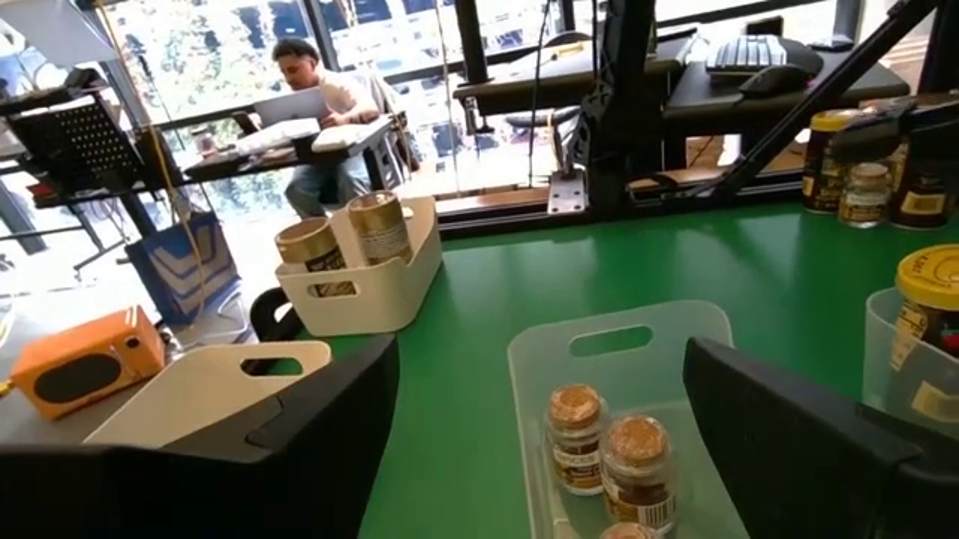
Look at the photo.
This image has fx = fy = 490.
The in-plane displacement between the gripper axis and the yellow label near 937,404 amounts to 0.23 m right and 0.10 m down.
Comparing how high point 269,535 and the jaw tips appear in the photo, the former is lower.
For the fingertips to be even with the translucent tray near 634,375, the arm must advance 0.20 m.
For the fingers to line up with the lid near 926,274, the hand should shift 0.22 m right.
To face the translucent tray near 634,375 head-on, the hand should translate 0.09 m right and 0.13 m down.
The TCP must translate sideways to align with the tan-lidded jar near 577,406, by 0.04 m right.
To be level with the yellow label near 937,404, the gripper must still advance 0.12 m.
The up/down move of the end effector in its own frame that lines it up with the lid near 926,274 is 0.03 m down.
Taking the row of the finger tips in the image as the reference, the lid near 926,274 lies above it.
